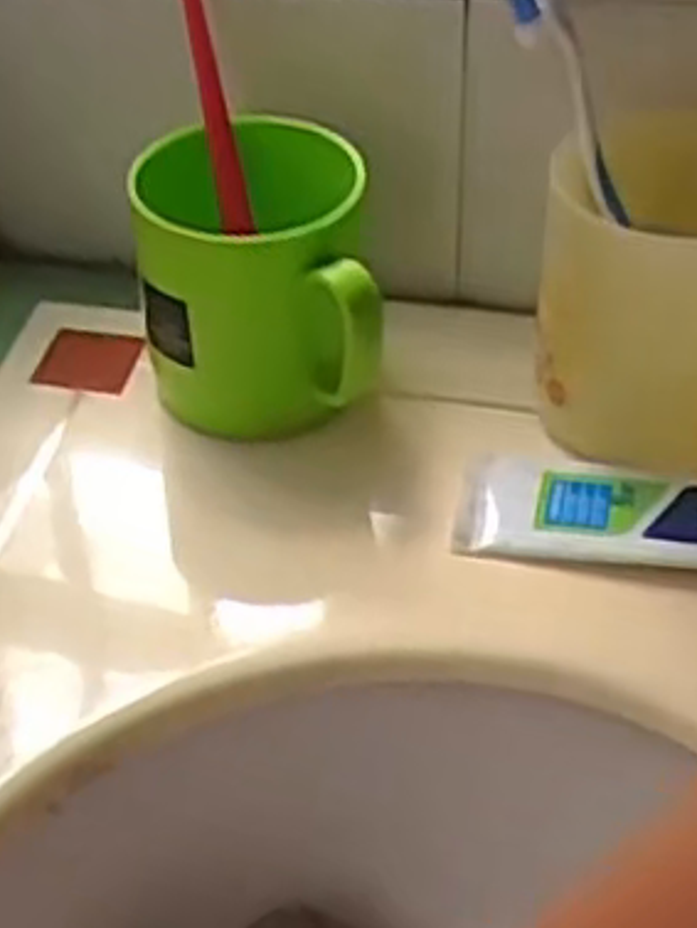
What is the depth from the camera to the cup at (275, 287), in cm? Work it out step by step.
Edges: (253, 114), (253, 440)
True size across the view: about 12.3 cm
Size in the image = 440 - 114 = 326 px
Focal length: about 1460 px
Depth = focal length * true size / size in the image = 1460 * 12.3 / 326 = 55.1 cm
